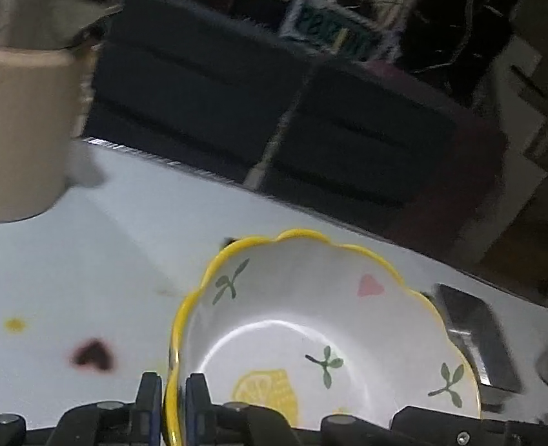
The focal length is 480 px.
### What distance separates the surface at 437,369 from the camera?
0.215 m

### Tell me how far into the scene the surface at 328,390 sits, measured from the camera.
0.203 m

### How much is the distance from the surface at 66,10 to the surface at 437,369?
0.323 m

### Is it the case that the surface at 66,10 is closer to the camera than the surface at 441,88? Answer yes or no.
yes

